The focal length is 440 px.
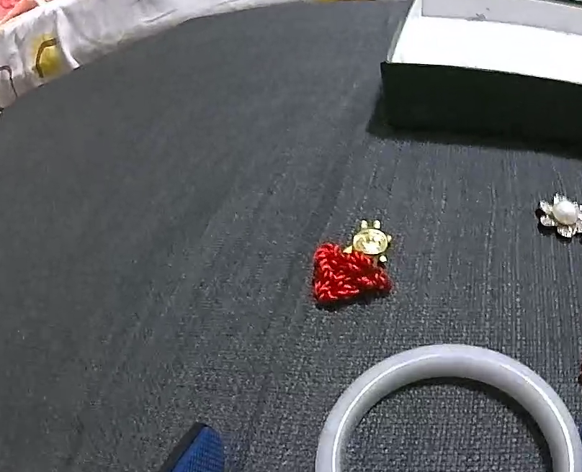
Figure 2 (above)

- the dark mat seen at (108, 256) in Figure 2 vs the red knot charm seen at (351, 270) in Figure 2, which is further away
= dark mat
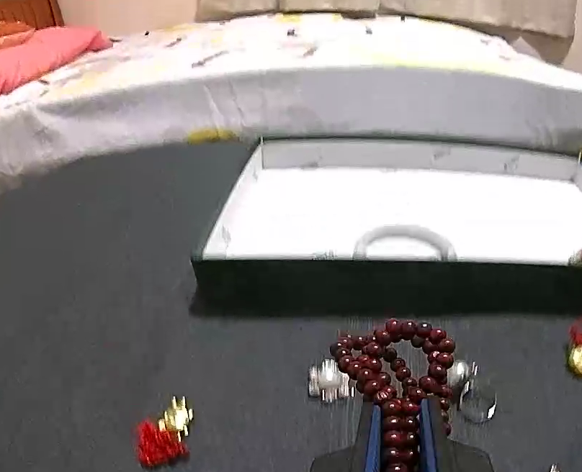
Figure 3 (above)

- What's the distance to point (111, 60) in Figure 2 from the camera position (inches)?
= 18.0
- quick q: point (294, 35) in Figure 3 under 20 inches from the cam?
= No
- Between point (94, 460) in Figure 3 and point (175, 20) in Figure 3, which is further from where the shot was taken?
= point (175, 20) in Figure 3
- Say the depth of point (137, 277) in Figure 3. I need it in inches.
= 12.0
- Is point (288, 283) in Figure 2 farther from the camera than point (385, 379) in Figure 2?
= Yes
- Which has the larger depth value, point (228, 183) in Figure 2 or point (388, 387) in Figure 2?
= point (228, 183) in Figure 2
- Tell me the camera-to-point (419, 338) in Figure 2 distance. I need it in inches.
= 4.9
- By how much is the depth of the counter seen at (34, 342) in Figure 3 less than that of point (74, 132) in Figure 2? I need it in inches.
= 2.0
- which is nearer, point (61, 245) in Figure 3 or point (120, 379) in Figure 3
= point (120, 379) in Figure 3
